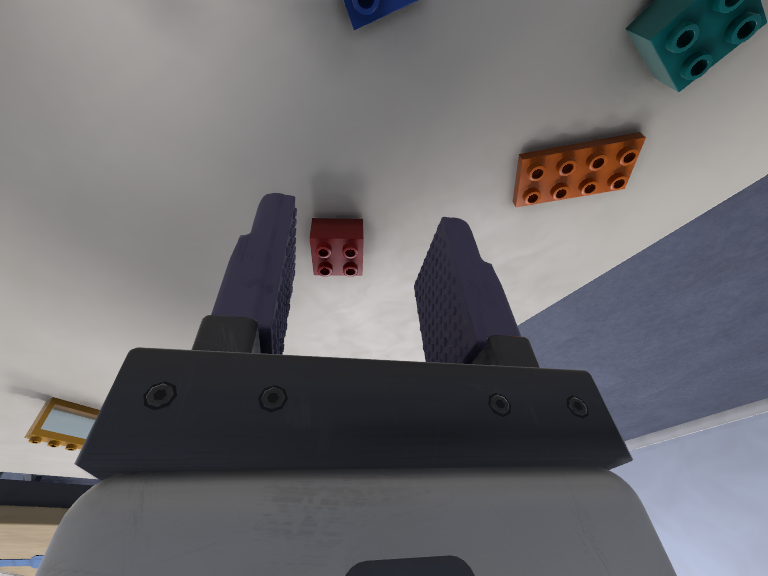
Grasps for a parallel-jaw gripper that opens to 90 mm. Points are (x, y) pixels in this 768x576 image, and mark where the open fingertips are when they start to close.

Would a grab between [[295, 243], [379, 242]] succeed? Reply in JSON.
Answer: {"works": true}

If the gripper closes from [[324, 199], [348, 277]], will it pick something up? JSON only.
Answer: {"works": true}

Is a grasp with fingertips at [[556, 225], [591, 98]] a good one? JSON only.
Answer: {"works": true}

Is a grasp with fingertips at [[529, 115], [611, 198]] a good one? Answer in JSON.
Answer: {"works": false, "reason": "slips"}

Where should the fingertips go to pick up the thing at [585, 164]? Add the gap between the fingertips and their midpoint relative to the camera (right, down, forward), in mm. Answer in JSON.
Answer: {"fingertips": [[562, 209], [585, 122]], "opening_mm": 55, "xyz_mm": [108, -67, 197]}

